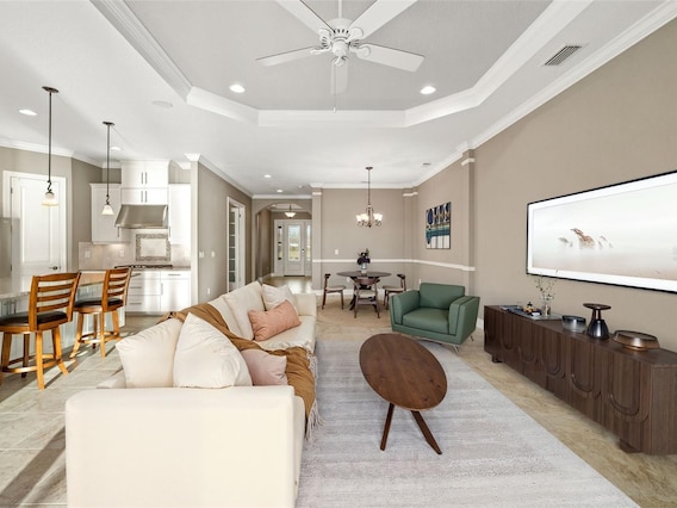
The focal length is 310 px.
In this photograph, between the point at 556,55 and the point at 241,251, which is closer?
the point at 556,55

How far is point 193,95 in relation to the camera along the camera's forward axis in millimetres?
3438

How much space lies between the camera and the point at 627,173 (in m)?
2.44

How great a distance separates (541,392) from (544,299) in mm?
840

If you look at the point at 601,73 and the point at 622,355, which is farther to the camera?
the point at 601,73

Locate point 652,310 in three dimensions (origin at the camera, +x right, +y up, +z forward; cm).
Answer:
(225, -41, 225)

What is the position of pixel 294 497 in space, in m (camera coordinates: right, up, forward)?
(-0.19, -1.07, 1.35)

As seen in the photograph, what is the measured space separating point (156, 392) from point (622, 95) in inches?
146

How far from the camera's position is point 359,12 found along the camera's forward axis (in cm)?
234

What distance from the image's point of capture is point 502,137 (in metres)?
4.07

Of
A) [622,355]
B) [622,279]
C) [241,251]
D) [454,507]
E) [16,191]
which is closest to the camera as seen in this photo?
[454,507]

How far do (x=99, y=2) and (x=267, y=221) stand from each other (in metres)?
10.1

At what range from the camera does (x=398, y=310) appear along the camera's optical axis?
13.2 ft

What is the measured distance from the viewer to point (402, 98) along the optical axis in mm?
3658

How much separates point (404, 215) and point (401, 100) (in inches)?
174

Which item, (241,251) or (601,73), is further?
(241,251)

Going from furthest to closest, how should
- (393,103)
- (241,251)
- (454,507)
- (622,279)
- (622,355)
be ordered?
(241,251), (393,103), (622,279), (622,355), (454,507)

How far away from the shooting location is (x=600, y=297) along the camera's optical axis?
2.68 metres

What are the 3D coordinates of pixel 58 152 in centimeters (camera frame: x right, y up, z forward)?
(-471, 172, 515)

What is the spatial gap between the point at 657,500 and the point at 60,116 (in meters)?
6.39

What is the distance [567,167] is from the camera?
9.89 feet

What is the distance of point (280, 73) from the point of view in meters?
3.09

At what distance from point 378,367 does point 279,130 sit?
334 cm
